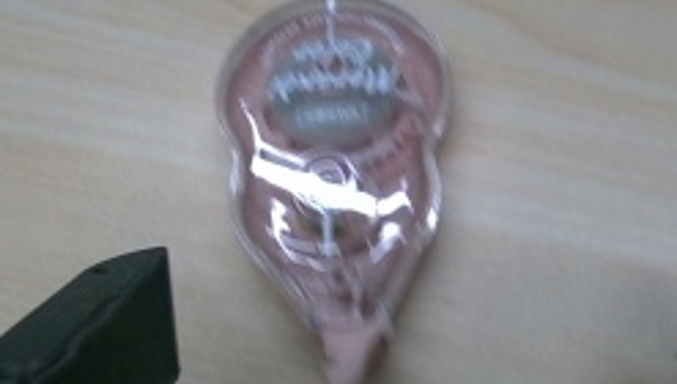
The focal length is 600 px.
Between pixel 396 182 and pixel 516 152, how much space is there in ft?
0.107

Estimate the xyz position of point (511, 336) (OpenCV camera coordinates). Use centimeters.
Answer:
(3.3, 2.7, 11.0)

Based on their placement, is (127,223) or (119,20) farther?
(119,20)

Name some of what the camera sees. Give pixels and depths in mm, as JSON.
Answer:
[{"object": "little pink correction tape dispenser", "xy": [338, 179], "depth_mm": 117}]

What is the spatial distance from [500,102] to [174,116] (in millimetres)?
78

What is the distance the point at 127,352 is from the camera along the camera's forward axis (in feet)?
0.248

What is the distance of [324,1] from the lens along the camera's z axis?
141mm

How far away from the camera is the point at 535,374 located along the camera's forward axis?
0.345 ft

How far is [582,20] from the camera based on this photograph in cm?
15.0

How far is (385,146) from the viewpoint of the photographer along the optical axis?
0.393ft

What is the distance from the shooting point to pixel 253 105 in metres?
0.129

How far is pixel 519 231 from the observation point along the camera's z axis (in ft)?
0.397

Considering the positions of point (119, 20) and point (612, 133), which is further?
point (119, 20)

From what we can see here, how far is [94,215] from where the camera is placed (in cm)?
13.6

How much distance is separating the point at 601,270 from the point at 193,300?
82mm

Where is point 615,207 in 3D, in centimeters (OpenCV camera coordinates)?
(5.8, 0.3, 12.1)

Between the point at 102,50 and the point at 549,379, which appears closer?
the point at 549,379

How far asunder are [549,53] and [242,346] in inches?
3.93
